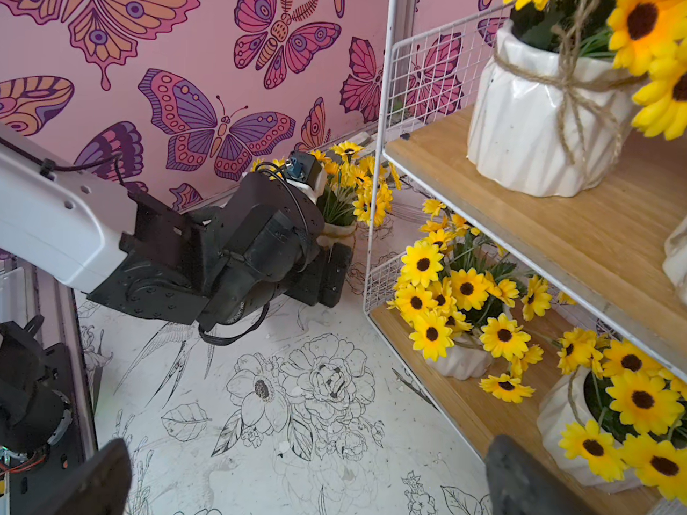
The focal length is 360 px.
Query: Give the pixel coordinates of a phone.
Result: I'd need a view that shows the phone, and this one doesn't.
Query: Point to a bottom board.
Result: (487, 411)
